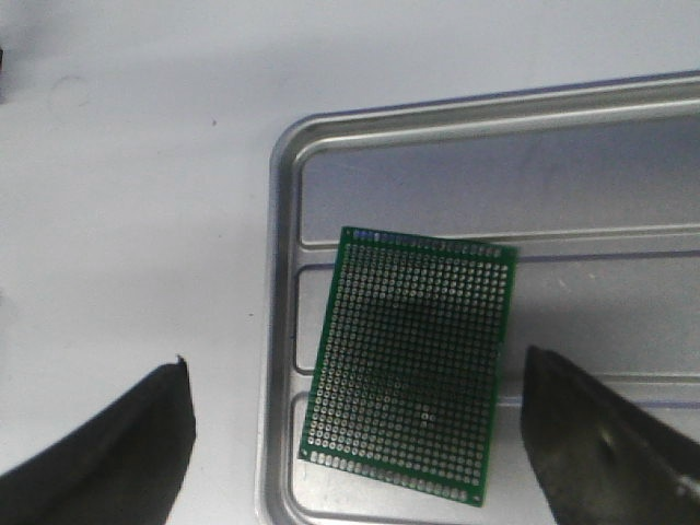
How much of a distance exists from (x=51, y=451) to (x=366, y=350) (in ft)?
0.376

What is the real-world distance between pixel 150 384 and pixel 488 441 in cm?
11.0

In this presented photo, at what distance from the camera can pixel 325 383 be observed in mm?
185

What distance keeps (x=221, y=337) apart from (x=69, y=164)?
10.8 centimetres

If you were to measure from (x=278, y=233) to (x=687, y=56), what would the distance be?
15.2 cm

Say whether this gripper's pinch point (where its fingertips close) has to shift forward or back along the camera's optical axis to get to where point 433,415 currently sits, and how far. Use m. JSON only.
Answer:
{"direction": "forward", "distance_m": 0.057}

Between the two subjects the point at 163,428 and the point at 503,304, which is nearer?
the point at 163,428

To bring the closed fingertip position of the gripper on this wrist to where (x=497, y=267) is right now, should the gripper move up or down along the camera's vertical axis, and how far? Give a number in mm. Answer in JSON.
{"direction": "up", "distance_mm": 26}

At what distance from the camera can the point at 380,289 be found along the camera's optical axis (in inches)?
7.37

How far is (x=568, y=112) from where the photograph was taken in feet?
0.610

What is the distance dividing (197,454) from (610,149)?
0.179m

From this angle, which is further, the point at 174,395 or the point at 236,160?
the point at 236,160

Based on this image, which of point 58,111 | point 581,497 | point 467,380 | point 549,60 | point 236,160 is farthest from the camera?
point 58,111

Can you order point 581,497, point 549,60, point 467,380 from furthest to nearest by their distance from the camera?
point 549,60
point 467,380
point 581,497

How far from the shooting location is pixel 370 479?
17.7 cm

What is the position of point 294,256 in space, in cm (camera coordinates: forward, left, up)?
(19.9, 1.9, -0.2)

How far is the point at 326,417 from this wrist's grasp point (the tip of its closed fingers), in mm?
71

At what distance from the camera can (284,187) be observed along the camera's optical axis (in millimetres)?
204

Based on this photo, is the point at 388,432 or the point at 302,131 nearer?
the point at 388,432

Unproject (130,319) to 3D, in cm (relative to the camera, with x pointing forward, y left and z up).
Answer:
(21.4, 8.5, -2.8)

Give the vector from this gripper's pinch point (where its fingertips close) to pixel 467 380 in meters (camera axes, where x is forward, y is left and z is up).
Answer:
(0.057, -0.036, -0.010)

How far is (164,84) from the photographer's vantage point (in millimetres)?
235

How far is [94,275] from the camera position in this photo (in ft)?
0.731

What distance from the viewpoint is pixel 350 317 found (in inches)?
7.38

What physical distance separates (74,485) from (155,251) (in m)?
0.155

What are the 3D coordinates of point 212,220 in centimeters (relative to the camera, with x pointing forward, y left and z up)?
(21.5, 5.3, 1.2)

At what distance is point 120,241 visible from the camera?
22.3 cm
